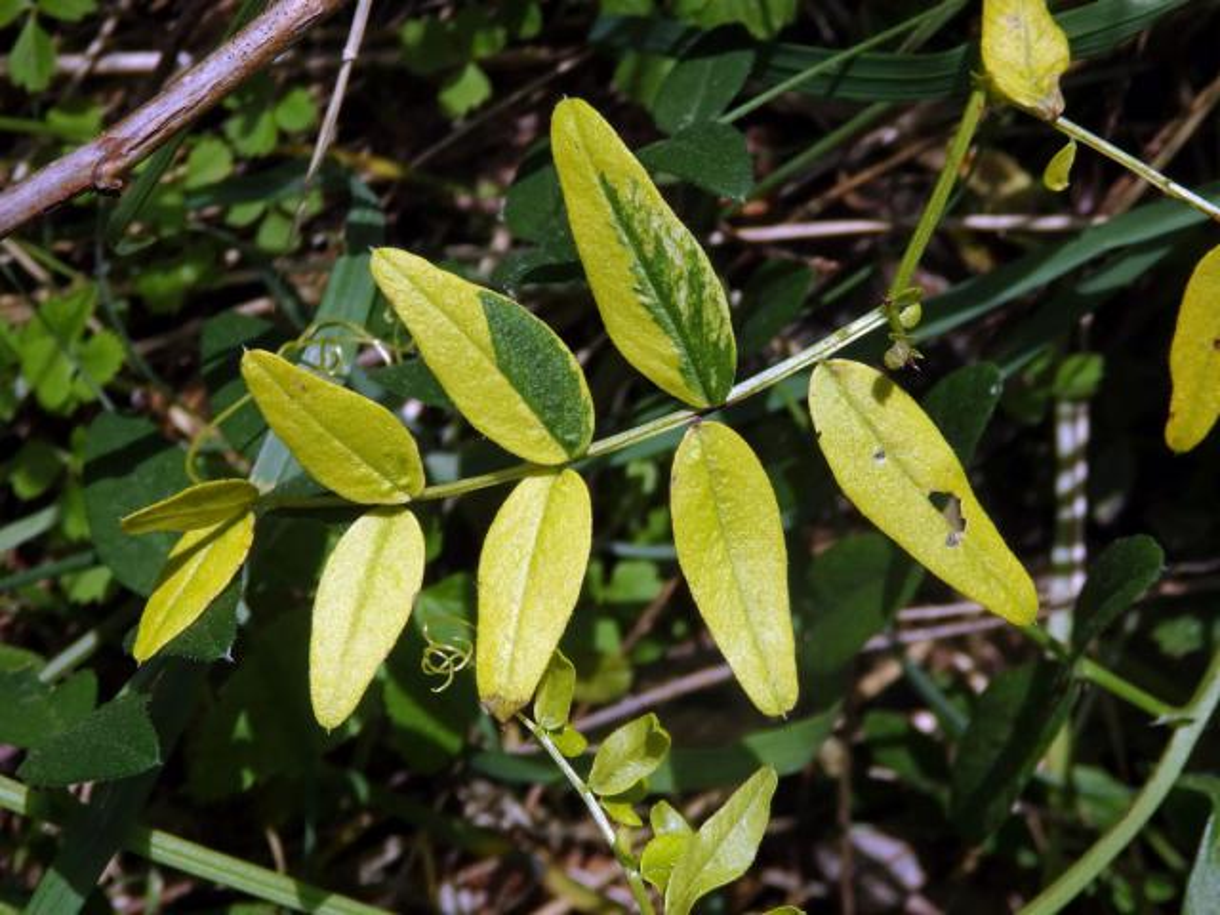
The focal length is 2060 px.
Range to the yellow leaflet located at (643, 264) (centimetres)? About 14.1 cm from the camera.
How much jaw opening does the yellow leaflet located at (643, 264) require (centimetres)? Looks like 0.8 cm.
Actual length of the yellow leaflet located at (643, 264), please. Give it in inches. around 0.9 in
